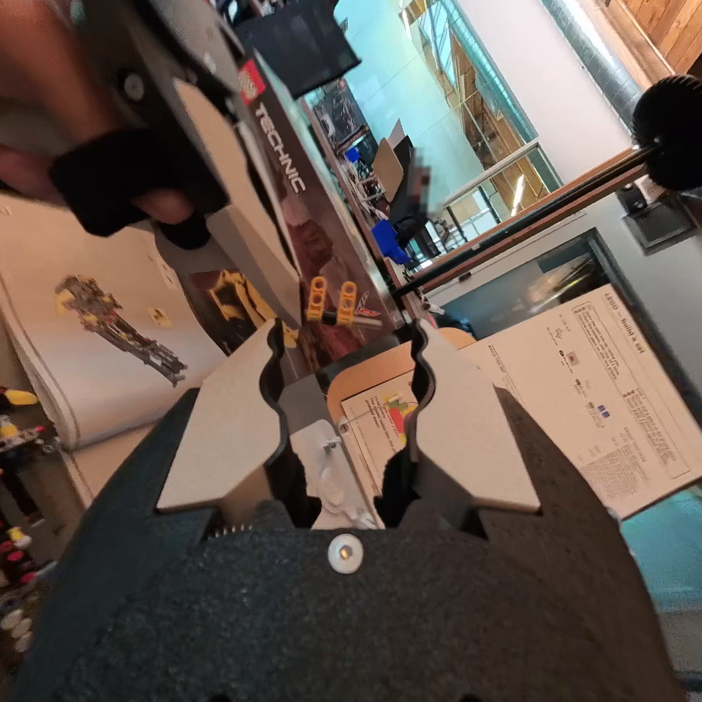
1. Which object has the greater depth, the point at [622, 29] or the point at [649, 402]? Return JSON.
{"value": "point at [622, 29]"}
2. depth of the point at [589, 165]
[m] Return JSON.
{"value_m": 2.98}
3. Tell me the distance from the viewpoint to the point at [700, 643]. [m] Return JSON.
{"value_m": 2.83}
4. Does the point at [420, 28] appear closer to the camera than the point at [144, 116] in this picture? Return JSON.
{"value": false}
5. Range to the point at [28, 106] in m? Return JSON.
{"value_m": 0.10}
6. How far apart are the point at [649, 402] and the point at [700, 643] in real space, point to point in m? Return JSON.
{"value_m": 4.69}
